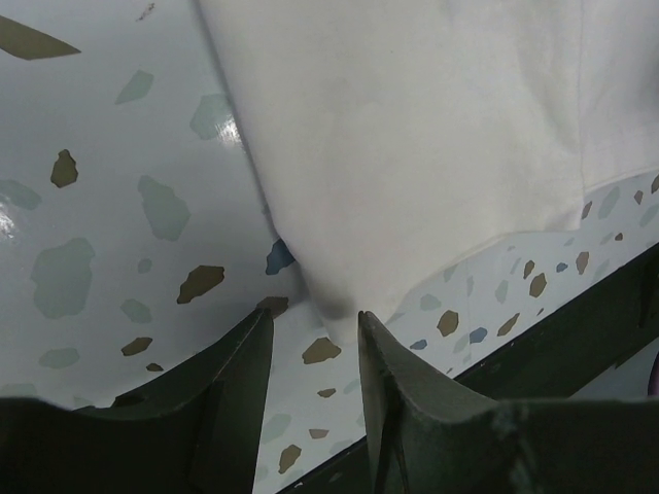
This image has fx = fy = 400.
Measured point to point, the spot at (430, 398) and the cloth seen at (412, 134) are 4.4 in apart.
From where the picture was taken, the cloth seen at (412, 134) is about 6.1 in away.
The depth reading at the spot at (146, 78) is 4.2 in.
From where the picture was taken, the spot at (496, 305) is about 9.3 in away.
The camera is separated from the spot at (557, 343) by 11.4 in.
